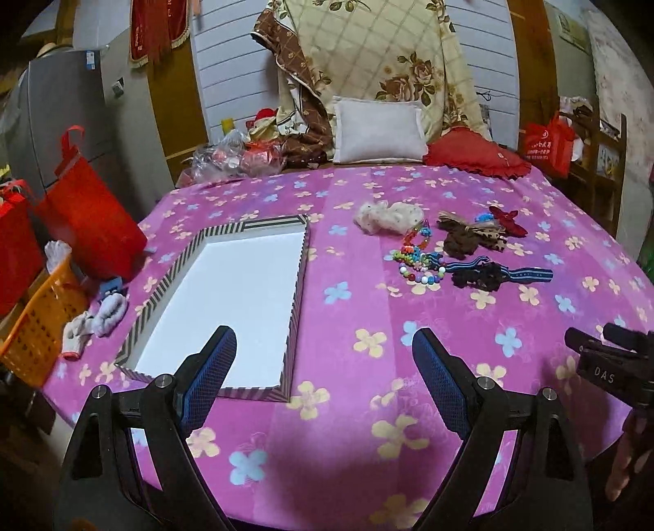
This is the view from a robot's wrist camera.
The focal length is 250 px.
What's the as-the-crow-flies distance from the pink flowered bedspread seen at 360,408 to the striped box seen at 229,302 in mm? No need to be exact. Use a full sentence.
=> A straight line from the pink flowered bedspread seen at 360,408 to the striped box seen at 229,302 would be 227 mm long.
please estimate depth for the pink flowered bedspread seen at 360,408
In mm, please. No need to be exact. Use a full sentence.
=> The pink flowered bedspread seen at 360,408 has a depth from the camera of 202 mm.
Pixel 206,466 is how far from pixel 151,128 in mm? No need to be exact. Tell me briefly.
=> The distance of pixel 151,128 from pixel 206,466 is about 1688 mm.
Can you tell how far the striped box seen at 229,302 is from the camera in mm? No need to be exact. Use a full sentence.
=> The z-distance from the camera to the striped box seen at 229,302 is 336 mm.
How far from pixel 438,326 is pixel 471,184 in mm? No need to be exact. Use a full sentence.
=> The actual distance between pixel 471,184 and pixel 438,326 is close to 539 mm.
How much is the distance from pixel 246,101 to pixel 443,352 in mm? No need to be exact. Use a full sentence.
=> In the real scene, pixel 246,101 and pixel 443,352 are separated by 1392 mm, point to point.
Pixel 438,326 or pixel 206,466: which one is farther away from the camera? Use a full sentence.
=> Ranking pixel 438,326 and pixel 206,466 by depth, the farther comes out as pixel 438,326.
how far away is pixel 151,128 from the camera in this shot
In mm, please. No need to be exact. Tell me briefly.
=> The range from the camera to pixel 151,128 is 1102 mm.
